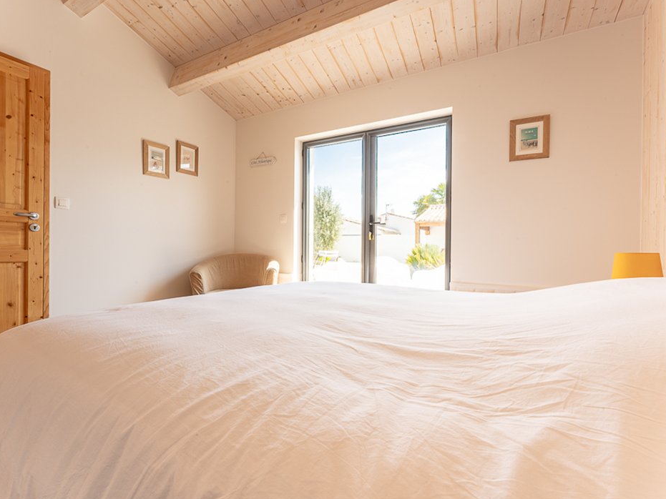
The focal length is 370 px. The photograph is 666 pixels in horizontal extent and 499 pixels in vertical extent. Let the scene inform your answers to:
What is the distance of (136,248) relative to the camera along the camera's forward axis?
350 centimetres

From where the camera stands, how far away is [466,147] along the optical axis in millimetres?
3173

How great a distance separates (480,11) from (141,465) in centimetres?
330

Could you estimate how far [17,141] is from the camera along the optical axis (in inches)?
102

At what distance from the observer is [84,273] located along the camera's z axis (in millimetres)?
3080

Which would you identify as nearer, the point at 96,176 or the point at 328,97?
the point at 96,176

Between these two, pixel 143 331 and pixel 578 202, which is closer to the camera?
pixel 143 331

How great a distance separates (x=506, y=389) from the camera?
622mm

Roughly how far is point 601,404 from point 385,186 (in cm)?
336

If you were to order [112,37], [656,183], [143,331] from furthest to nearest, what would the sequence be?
1. [112,37]
2. [656,183]
3. [143,331]

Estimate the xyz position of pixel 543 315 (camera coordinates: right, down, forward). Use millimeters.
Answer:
(501, 158, 889)

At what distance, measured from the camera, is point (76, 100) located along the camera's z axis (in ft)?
9.94

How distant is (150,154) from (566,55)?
3.66m

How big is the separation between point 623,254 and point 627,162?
1.00m

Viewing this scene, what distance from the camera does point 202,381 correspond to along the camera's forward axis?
2.22 ft

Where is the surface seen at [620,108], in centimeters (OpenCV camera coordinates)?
(200, -99, 261)

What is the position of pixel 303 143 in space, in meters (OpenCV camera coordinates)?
(-0.35, -1.24, 4.27)

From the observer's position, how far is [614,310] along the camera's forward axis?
2.54ft

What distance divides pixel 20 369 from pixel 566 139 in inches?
131

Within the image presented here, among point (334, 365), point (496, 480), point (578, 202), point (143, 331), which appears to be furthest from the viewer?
point (578, 202)

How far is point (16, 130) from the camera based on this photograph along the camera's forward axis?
2.58 meters

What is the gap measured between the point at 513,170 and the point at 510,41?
1.00 m

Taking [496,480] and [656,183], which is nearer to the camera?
[496,480]
